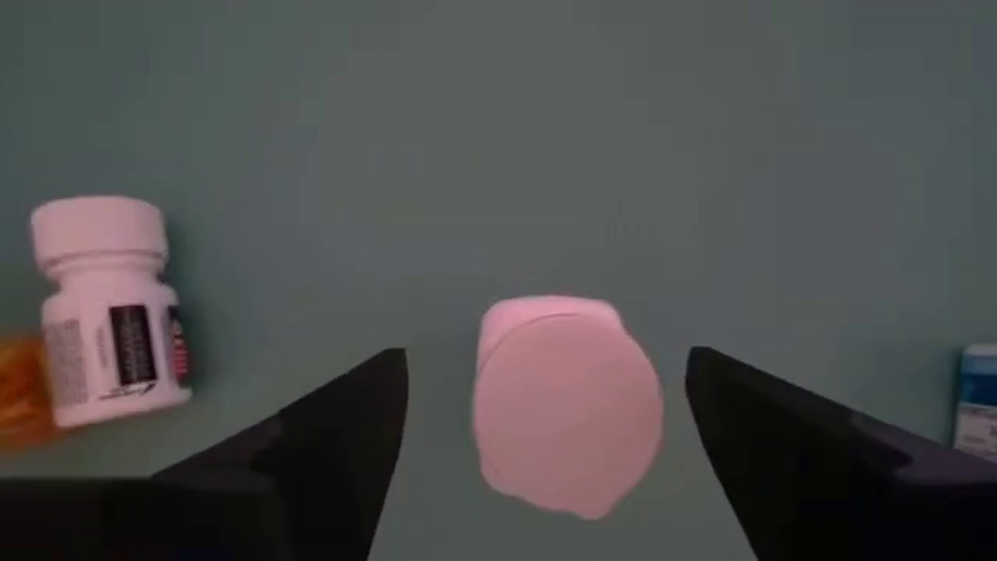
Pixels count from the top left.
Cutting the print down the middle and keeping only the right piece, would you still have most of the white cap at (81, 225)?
no
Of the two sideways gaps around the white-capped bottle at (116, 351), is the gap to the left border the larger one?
no
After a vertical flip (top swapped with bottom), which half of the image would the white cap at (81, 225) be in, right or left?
left
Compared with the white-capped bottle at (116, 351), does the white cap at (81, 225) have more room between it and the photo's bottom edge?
yes
